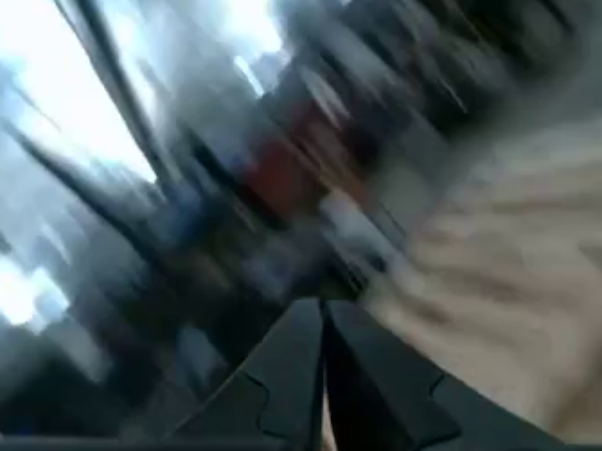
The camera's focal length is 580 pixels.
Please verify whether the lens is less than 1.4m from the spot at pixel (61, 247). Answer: No
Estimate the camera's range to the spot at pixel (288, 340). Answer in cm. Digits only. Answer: 8.4
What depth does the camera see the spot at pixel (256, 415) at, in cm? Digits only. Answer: 6.2
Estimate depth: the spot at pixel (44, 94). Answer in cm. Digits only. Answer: 249.9
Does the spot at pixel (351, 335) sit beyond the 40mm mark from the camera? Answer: Yes
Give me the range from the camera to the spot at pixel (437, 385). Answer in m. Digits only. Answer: 0.071
